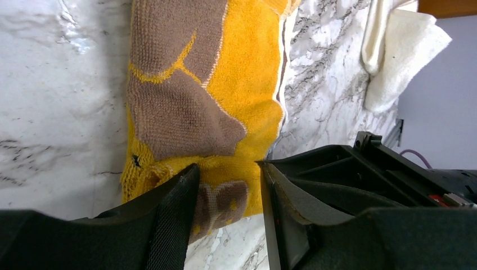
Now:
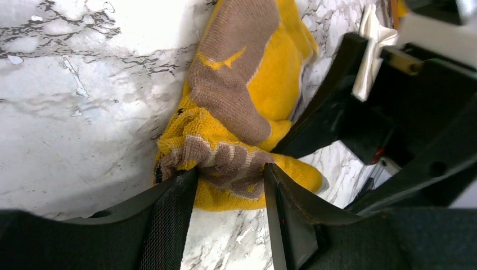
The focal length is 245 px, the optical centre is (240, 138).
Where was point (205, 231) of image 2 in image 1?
hidden
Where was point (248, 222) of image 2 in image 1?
hidden
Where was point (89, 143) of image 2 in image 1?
[77, 75]
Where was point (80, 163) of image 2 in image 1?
[69, 96]
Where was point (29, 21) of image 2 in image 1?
out of view
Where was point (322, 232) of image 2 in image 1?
on the gripper
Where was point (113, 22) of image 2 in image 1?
out of view
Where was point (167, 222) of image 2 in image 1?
on the gripper
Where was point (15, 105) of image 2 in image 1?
out of view
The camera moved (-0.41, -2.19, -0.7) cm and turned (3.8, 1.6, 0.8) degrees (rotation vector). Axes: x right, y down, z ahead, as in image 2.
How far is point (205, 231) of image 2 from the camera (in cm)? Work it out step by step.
Same point in image 1: hidden, so can't triangulate
Depth by eye ≈ 18.0 cm
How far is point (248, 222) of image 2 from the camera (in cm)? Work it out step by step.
Same point in image 1: hidden, so can't triangulate
Depth by eye ≈ 22.1 cm
